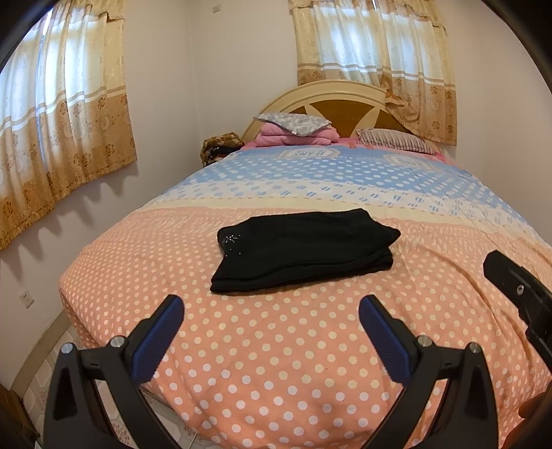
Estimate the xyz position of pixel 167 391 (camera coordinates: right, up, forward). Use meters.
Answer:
(-0.114, -0.173, 0.167)

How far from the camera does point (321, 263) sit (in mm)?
293

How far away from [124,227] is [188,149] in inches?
61.99

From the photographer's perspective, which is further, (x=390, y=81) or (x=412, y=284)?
(x=390, y=81)

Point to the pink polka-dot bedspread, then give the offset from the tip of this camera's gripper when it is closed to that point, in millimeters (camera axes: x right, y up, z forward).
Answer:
(276,345), offset (7, -89, 87)

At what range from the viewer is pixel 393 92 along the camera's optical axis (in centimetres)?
126.7

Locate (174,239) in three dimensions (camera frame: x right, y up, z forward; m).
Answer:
(-0.205, -0.007, 0.421)

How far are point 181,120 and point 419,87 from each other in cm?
218.9

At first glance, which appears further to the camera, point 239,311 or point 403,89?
point 403,89

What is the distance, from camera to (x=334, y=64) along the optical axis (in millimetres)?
1317

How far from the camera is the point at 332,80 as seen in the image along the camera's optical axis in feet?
4.540

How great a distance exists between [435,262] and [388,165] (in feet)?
2.311

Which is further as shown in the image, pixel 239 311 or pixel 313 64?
pixel 313 64

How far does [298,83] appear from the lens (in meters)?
1.496

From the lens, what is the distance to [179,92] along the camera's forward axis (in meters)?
1.532

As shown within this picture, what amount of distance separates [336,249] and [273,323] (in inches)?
5.81

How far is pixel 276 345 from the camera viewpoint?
0.217 meters

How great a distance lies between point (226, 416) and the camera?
0.495 feet

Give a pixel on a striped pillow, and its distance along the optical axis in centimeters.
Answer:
[393,139], 125.2 centimeters
